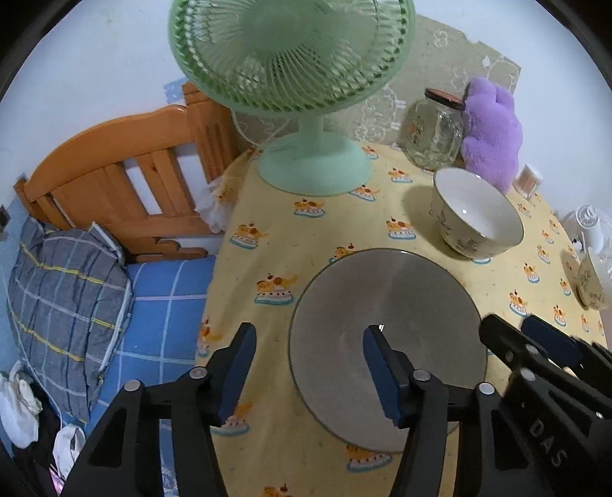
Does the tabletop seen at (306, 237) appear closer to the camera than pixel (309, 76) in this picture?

no

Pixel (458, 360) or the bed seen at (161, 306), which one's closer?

Pretty sure it's pixel (458, 360).

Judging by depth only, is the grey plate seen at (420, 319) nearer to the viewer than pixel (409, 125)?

yes

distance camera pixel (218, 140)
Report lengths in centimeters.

Pixel (218, 140) sits about 36.0 cm away.

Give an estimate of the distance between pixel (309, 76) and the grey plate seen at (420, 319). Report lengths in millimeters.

About 208 mm apart.

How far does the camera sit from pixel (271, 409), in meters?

Depth: 0.154 m.

